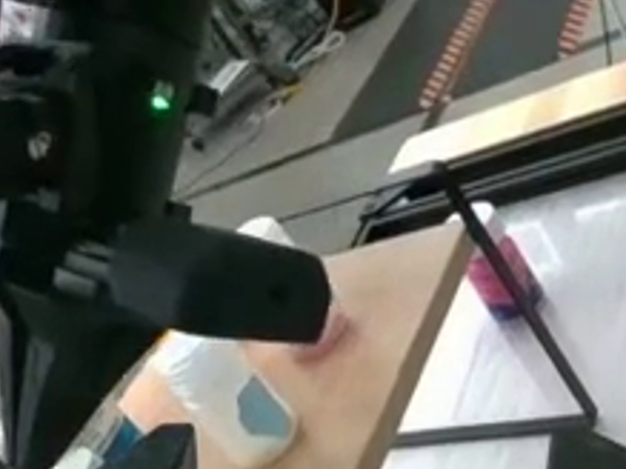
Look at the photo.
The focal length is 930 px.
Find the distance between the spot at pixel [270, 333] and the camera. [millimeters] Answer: 262 millimeters
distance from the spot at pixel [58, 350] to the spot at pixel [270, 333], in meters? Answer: 0.08 meters
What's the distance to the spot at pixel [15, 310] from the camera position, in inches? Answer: 12 inches
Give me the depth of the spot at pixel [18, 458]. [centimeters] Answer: 32 centimeters
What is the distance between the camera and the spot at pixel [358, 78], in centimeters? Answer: 377 centimeters
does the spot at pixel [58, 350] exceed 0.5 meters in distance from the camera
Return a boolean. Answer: False
